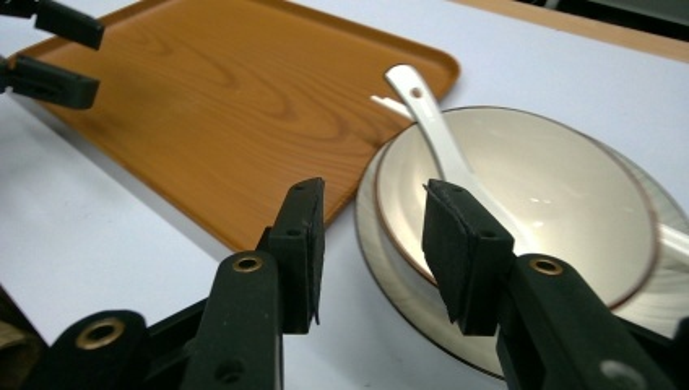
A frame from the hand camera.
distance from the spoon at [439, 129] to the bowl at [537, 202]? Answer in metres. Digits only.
0.071
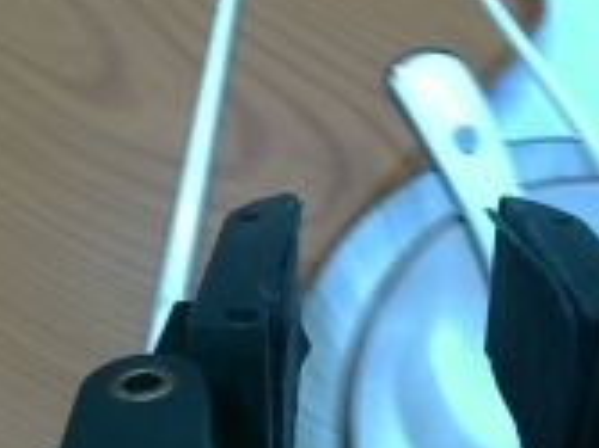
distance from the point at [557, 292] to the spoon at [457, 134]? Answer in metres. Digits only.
0.072
